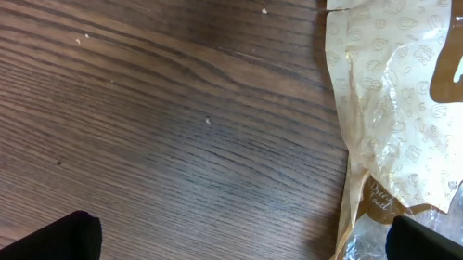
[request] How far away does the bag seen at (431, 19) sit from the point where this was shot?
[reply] 0.110 m
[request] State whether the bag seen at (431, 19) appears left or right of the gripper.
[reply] right
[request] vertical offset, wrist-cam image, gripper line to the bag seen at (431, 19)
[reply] 0.058 m up
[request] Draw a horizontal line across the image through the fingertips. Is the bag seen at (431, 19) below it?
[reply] no
